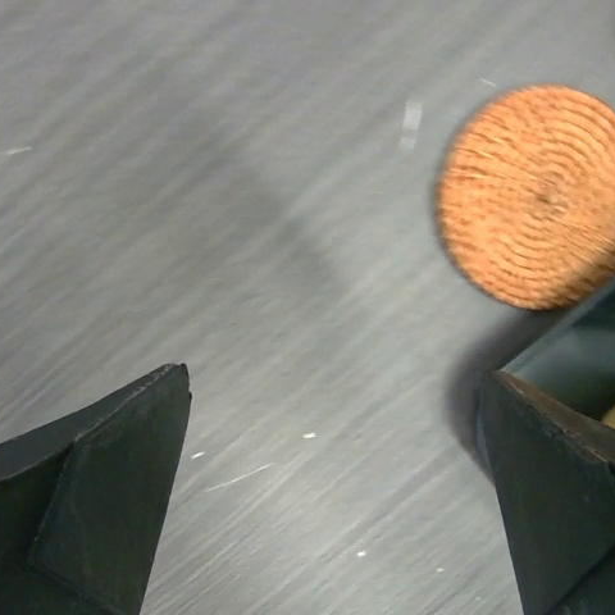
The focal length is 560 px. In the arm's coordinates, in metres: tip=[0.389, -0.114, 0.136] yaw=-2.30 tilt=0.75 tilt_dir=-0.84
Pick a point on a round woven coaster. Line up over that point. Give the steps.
Round woven coaster: at (543, 182)
Where the gripper would land: (309, 315)
Error right in the image: about 0.114 m
Error up in the image: about 0.064 m
Image right, in the arm's axes = (cos(yaw), sin(yaw)) = (cos(-2.30), sin(-2.30)) = (-0.666, -0.746)
Image up, in the arm's axes = (-sin(yaw), cos(yaw)) = (0.746, -0.666)
Move = error right * image right + error up * image up = 0.114 * (-0.666, -0.746) + 0.064 * (0.746, -0.666) = (-0.028, -0.128) m
Goal = tip + move = (0.389, -0.114) + (-0.028, -0.128) = (0.361, -0.242) m
Length of the move = sqrt((-0.028)^2 + (-0.128)^2) = 0.131 m
Lined up already (within 0.02 m)? 0.131 >= 0.02, so no
